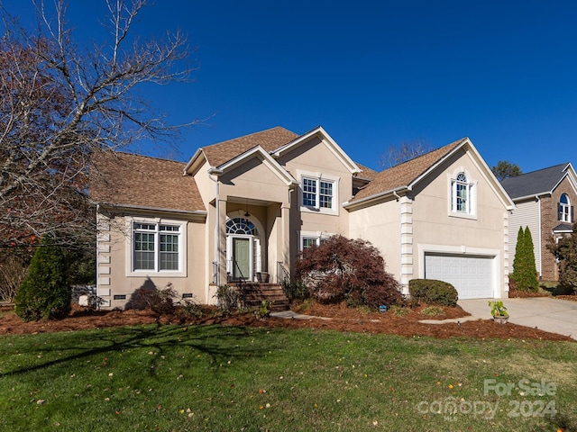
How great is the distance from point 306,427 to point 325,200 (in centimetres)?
1350

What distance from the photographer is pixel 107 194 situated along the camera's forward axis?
13.2 meters

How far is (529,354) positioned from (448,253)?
9040mm

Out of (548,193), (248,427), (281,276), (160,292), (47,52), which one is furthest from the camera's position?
(548,193)

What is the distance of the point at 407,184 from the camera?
48.9ft

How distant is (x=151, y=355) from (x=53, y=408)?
7.14ft

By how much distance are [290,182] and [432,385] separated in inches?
416

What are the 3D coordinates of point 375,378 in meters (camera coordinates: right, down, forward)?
(1.38, 2.58, 6.10)

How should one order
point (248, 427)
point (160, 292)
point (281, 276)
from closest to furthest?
point (248, 427), point (160, 292), point (281, 276)

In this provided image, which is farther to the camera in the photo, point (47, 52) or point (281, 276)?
point (281, 276)

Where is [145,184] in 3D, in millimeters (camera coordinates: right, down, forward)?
(-5631, -1261, 15133)

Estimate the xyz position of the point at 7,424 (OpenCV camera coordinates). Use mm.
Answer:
(-3257, 2420, 4453)

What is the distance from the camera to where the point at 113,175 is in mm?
14266

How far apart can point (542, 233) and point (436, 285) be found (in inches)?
641

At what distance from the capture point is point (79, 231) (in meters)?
8.16

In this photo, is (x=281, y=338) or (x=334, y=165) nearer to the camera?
(x=281, y=338)

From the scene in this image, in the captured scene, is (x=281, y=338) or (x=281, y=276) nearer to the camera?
(x=281, y=338)

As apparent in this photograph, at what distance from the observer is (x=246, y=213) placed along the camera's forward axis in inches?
631

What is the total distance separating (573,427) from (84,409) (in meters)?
6.01

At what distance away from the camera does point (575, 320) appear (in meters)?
11.9

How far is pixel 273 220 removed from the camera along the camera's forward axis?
15.9 meters

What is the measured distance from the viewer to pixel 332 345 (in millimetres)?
8062

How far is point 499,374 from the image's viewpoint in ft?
20.9
